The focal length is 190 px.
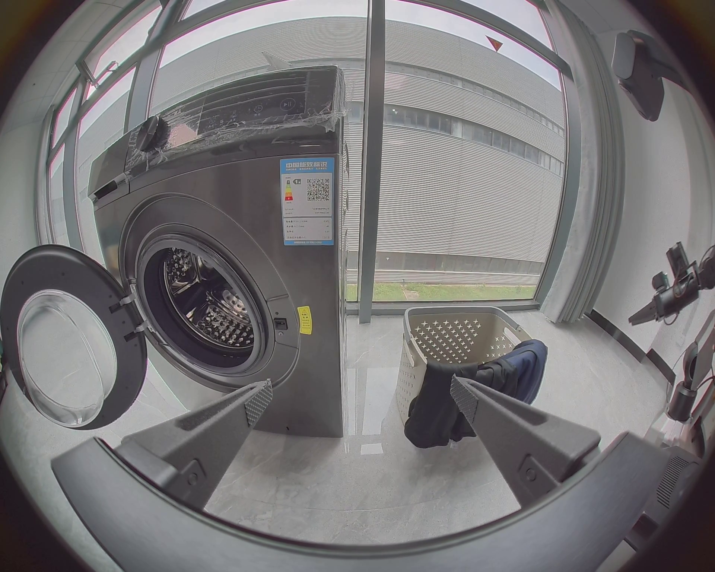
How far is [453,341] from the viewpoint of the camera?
636 mm

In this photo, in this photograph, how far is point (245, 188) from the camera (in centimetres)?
20.9

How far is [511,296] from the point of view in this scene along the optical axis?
1.25m

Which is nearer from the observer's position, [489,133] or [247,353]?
[247,353]

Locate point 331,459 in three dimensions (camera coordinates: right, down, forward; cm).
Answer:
(-7.6, 51.0, 44.6)

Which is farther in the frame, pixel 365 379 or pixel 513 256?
pixel 513 256

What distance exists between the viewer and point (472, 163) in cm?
82.2

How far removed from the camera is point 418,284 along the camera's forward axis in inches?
45.19

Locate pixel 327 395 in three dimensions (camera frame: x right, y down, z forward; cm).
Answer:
(-6.5, 24.1, 38.8)

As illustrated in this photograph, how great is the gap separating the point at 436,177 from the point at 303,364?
1.00 m

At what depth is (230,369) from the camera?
36.4cm

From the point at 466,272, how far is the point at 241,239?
123.5cm

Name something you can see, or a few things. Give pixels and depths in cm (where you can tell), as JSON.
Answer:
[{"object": "basket", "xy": [454, 335], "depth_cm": 62.5}, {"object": "drum", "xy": [206, 301]}]

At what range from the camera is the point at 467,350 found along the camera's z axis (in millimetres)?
654

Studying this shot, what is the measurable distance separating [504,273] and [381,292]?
900mm

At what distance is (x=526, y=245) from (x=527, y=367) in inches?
44.84

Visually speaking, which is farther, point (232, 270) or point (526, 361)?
point (526, 361)

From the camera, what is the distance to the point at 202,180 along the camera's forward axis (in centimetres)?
19.7
